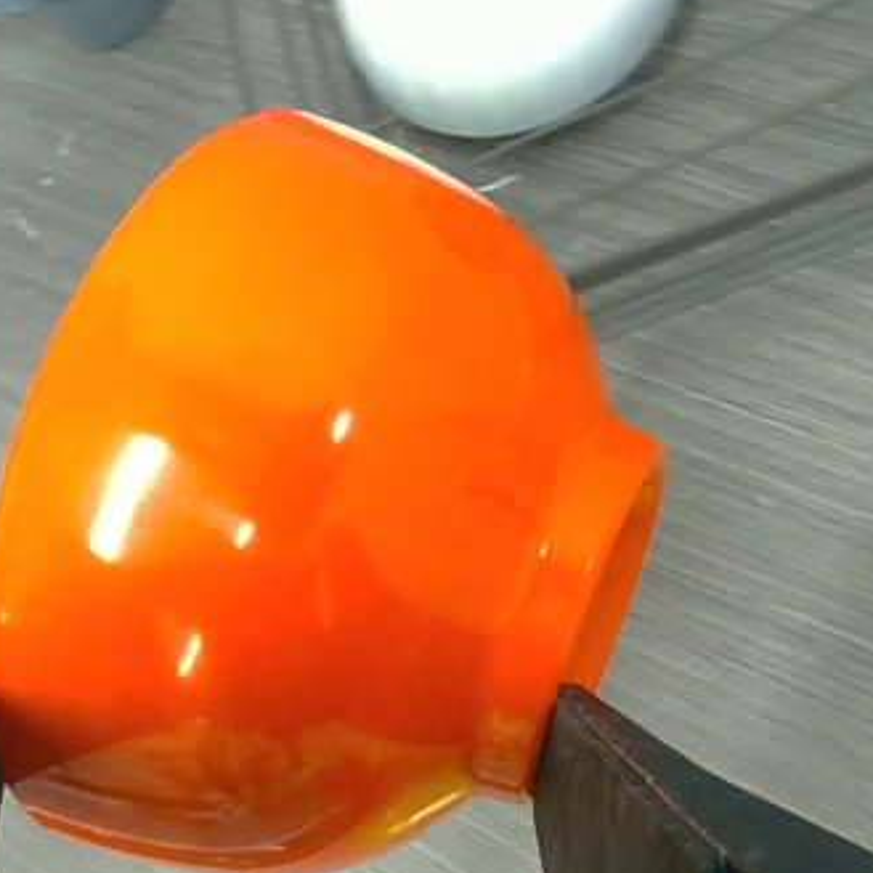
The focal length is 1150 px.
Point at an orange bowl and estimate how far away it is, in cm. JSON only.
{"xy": [325, 510], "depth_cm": 11.9}
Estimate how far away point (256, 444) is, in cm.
11.9
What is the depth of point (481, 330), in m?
0.129
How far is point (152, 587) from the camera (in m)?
0.119
